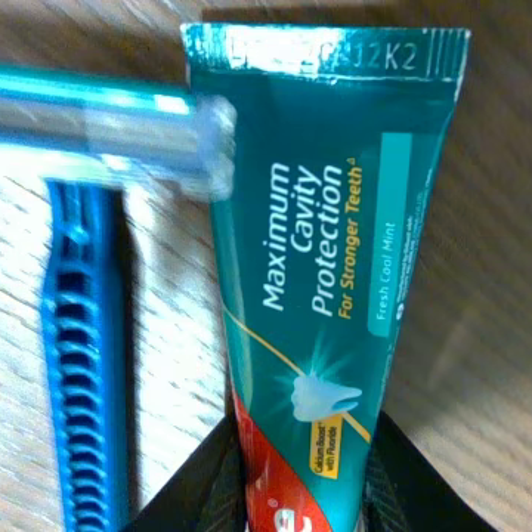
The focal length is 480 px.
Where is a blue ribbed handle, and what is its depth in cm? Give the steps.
Pixel: (82, 290)
Endpoints: (45, 357), (122, 355)
Apparent size = √((122 - 45)² + (357 - 355)²) = 77 px
True size ≈ 1.2 cm
Depth = focal length · true size / apparent size = 480 · 1.2 / 77 = 7.5 cm
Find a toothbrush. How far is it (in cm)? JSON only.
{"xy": [92, 133], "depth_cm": 5.9}
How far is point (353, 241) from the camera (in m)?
0.060
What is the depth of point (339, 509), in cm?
7.6
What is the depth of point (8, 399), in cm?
9.0
